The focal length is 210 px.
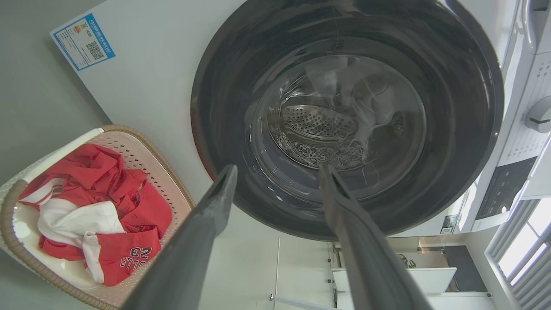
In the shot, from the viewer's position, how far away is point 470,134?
0.909 feet

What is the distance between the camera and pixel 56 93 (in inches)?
14.73

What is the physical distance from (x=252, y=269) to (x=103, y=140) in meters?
0.92

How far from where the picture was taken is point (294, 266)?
165.4 centimetres

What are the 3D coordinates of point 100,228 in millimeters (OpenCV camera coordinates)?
(-301, 110, 350)

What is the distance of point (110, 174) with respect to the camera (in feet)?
1.20

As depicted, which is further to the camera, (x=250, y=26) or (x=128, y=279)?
(x=128, y=279)

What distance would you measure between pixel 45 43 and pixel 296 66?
0.45 m

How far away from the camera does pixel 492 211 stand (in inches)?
16.46

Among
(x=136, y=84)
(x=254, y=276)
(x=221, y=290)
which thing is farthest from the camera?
(x=254, y=276)

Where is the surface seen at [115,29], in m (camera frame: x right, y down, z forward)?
(-0.248, -0.209, 0.310)

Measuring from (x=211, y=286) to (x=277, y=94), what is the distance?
731 millimetres

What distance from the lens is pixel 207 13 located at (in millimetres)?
276

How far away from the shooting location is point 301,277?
1.80 meters

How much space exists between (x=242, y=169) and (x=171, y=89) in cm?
18.5

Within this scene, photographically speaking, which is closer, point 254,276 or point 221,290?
point 221,290

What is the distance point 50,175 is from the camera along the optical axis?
1.010ft

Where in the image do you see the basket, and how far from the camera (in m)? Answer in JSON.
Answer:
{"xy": [141, 138], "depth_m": 0.381}
